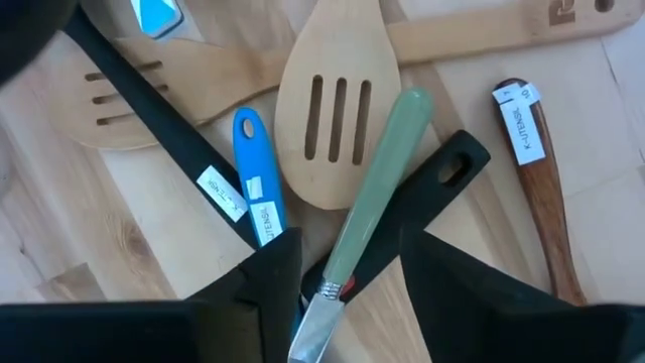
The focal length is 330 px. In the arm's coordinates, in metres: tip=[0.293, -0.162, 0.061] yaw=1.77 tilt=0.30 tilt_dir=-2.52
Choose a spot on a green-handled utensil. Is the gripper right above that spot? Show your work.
Green-handled utensil: at (376, 187)
Spot straight below the gripper: (358, 218)
Error right in the picture ≈ 0.008 m
Error up in the picture ≈ 0.016 m
Picture right, in the arm's axes = (cos(yaw), sin(yaw)) = (cos(1.77), sin(1.77)) = (-0.198, 0.980)
Picture up, in the arm's axes = (-sin(yaw), cos(yaw)) = (-0.980, -0.198)
Move = error right × picture right + error up × picture up = 0.008 × (-0.198, 0.980) + 0.016 × (-0.980, -0.198) = (-0.017, 0.005) m
Target = tip + move = (0.293, -0.162) + (-0.017, 0.005) = (0.276, -0.157) m
Length of the move = √((-0.017)² + 0.005²) = 0.018 m
Lined up (within 0.02 m)? 0.018 < 0.02, so yes
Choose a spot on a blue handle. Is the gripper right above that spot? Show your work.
Blue handle: at (256, 193)
Spot straight below the gripper: (358, 218)
Error right in the picture ≈ -0.046 m
Error up in the picture ≈ 0.012 m
Picture right, in the arm's axes = (cos(yaw), sin(yaw)) = (cos(1.77), sin(1.77)) = (-0.198, 0.980)
Picture up, in the arm's axes = (-sin(yaw), cos(yaw)) = (-0.980, -0.198)
Move = error right × picture right + error up × picture up = -0.046 × (-0.198, 0.980) + 0.012 × (-0.980, -0.198) = (-0.003, -0.047) m
Target = tip + move = (0.293, -0.162) + (-0.003, -0.047) = (0.290, -0.209) m
Length of the move = √((-0.003)² + (-0.047)²) = 0.047 m
Lined up (within 0.02 m)? 0.047 ≥ 0.02, so no
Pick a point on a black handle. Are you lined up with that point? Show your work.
Black handle: at (423, 197)
Spot straight below the gripper: (358, 218)
Error right in the picture ≈ 0.032 m
Error up in the picture ≈ 0.010 m
Picture right, in the arm's axes = (cos(yaw), sin(yaw)) = (cos(1.77), sin(1.77)) = (-0.198, 0.980)
Picture up, in the arm's axes = (-sin(yaw), cos(yaw)) = (-0.980, -0.198)
Move = error right × picture right + error up × picture up = 0.032 × (-0.198, 0.980) + 0.010 × (-0.980, -0.198) = (-0.016, 0.029) m
Target = tip + move = (0.293, -0.162) + (-0.016, 0.029) = (0.277, -0.133) m
Length of the move = √((-0.016)² + 0.029²) = 0.033 m
Lined up (within 0.02 m)? 0.033 ≥ 0.02, so no
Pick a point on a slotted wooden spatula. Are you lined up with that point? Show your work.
Slotted wooden spatula: at (333, 112)
Spot straight below the gripper: (358, 218)
Error right in the picture ≈ -0.013 m
Error up in the picture ≈ 0.052 m
Picture right, in the arm's axes = (cos(yaw), sin(yaw)) = (cos(1.77), sin(1.77)) = (-0.198, 0.980)
Picture up, in the arm's axes = (-sin(yaw), cos(yaw)) = (-0.980, -0.198)
Move = error right × picture right + error up × picture up = -0.013 × (-0.198, 0.980) + 0.052 × (-0.980, -0.198) = (-0.048, -0.023) m
Target = tip + move = (0.293, -0.162) + (-0.048, -0.023) = (0.245, -0.185) m
Length of the move = √((-0.048)² + (-0.023)²) = 0.053 m
Lined up (within 0.02 m)? 0.053 ≥ 0.02, so no
